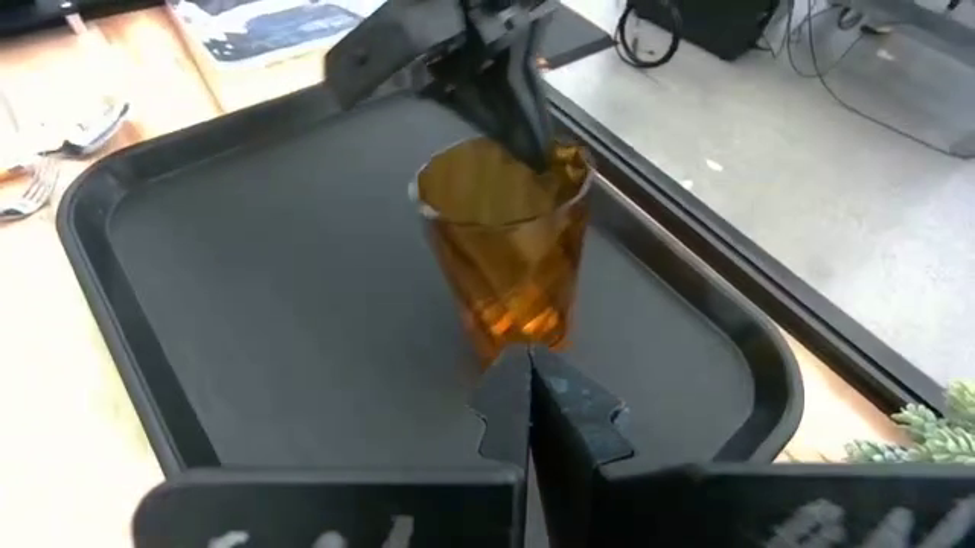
- In this picture, how far from the camera is the cup?
[A] 25 cm [B] 8 cm [C] 14 cm
- A
